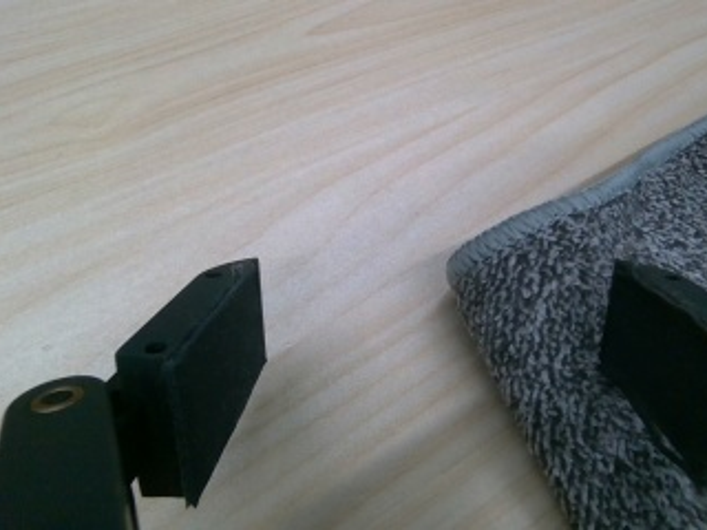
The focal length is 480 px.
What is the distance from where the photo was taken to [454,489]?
4.17 inches

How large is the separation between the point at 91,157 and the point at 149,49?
4.6 centimetres

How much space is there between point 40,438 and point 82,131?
0.12 m

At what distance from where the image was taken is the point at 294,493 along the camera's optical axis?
10.5cm

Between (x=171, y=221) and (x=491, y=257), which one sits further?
(x=171, y=221)

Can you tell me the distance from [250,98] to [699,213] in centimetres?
14.1

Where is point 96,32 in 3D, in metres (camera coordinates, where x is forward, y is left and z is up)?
(0.165, 0.085, 0.077)

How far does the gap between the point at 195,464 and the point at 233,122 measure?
110 mm

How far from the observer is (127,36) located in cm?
16.5

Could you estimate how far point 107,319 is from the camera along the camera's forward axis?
0.12 metres

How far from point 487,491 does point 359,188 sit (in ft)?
0.28

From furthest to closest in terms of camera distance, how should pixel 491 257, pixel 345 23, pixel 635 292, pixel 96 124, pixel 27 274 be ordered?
pixel 345 23, pixel 96 124, pixel 27 274, pixel 491 257, pixel 635 292

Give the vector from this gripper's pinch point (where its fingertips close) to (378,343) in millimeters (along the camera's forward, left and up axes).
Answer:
(8, 13, -12)

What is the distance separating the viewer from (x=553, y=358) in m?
0.10

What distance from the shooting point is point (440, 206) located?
5.50 inches

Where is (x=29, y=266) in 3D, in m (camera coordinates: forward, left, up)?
(0.127, 0.081, 0.000)

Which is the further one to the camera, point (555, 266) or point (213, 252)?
point (213, 252)

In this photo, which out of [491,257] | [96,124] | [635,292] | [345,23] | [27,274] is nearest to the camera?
[635,292]

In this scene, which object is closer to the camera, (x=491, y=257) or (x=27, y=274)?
(x=491, y=257)

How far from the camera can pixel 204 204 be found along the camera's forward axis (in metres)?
0.14

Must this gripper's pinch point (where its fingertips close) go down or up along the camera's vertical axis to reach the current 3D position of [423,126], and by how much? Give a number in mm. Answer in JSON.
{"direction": "up", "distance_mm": 52}

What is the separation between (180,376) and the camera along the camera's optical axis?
64 millimetres

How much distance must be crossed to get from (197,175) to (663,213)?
5.25 inches

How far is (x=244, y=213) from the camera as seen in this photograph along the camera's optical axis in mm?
136

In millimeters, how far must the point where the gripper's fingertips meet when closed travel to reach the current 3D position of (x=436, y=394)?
24

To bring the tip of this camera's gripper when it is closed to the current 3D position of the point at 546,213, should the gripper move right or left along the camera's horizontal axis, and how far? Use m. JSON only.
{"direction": "right", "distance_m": 0.027}

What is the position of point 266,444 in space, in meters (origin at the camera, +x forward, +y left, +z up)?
(0.109, 0.019, -0.040)
